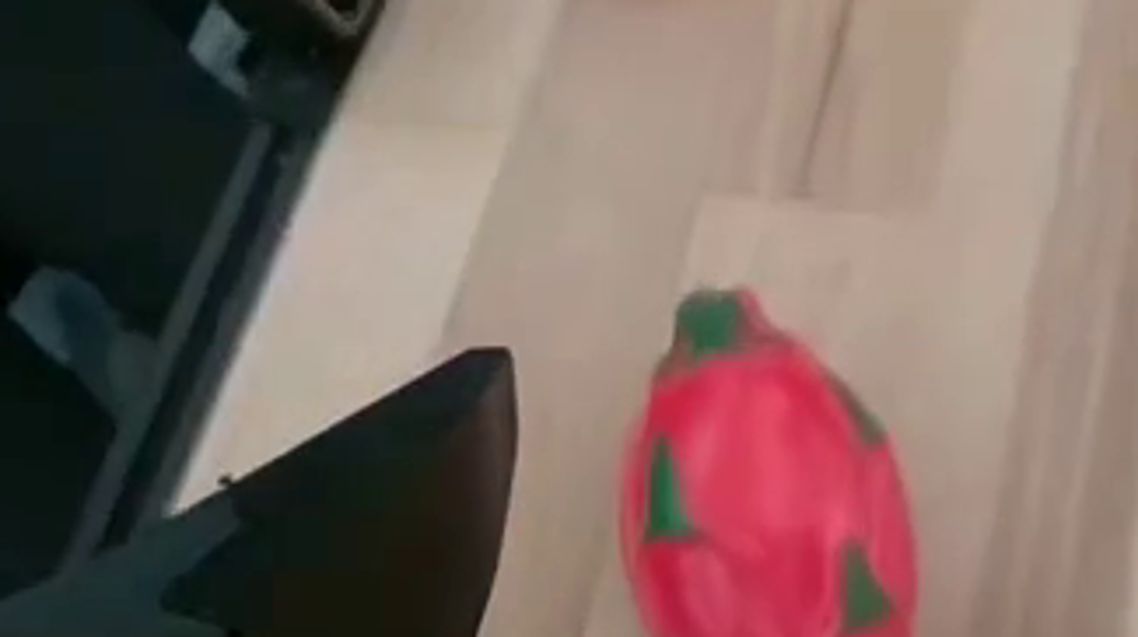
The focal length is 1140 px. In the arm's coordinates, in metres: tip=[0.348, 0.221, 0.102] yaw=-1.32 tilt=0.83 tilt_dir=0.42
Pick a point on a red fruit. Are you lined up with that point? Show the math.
Red fruit: at (765, 502)
Spot straight below the gripper: (877, 518)
Error right in the image: about -0.016 m
Error up in the image: about 0.002 m
Image right, in the arm's axes = (cos(yaw), sin(yaw)) = (cos(-1.32), sin(-1.32)) = (0.248, -0.969)
Image up, in the arm's axes = (-sin(yaw), cos(yaw)) = (0.969, 0.248)
Move = error right * image right + error up * image up = -0.016 * (0.248, -0.969) + 0.002 * (0.969, 0.248) = (-0.002, 0.016) m
New position = tip + move = (0.348, 0.221) + (-0.002, 0.016) = (0.346, 0.237) m
Distance to move = sqrt((-0.002)^2 + 0.016^2) = 0.016 m
Lined up (within 0.02 m)? 0.016 < 0.02, so yes
